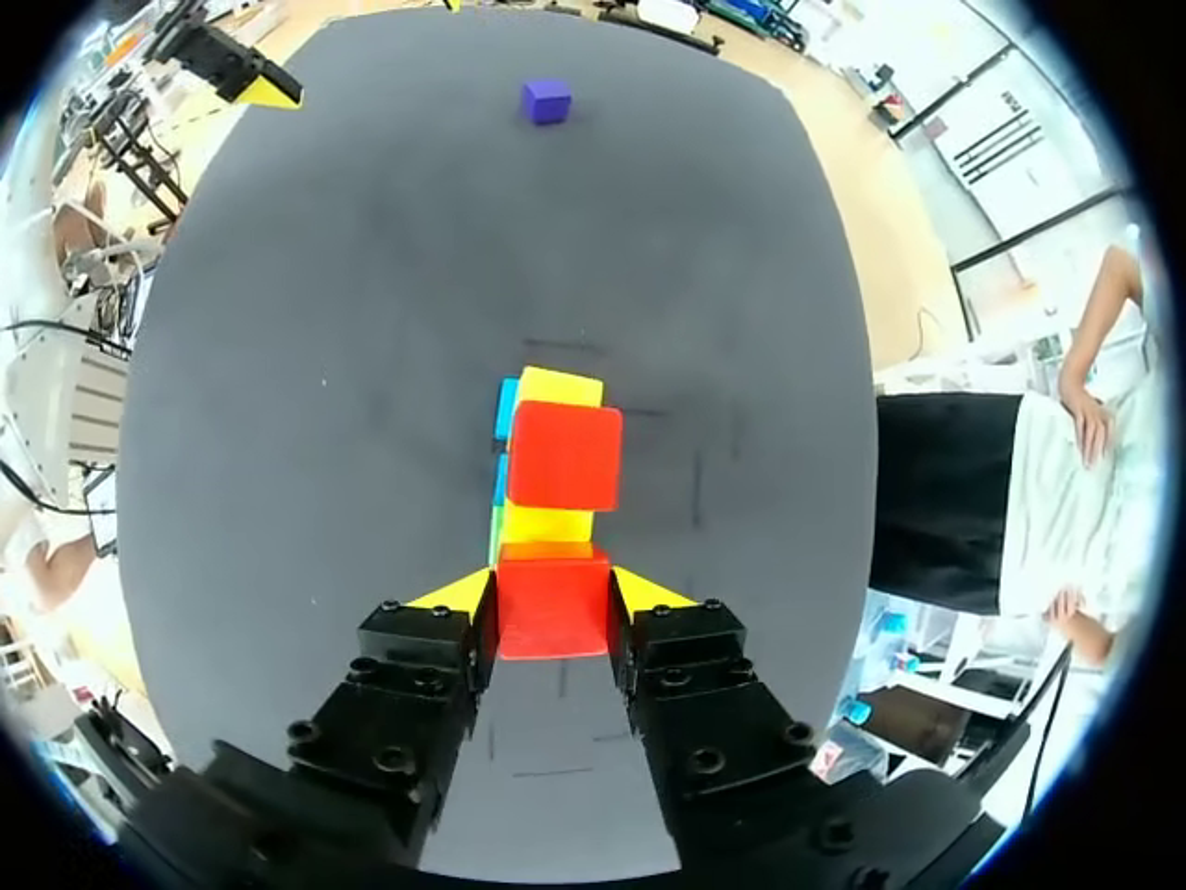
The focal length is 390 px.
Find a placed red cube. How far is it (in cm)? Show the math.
Pixel: (566, 457)
Edge pixels: (509, 452), (620, 460)
Span in the image = sqrt((620 - 509)**2 + (460 - 452)**2) = 111 px
Physical span ~ 3.2 cm
Distance from the camera = focal length * physical span / span in the image = 390 * 3.2 / 111 = 11.2 cm
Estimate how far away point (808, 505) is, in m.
0.264
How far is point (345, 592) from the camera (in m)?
0.195
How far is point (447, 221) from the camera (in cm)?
23.0
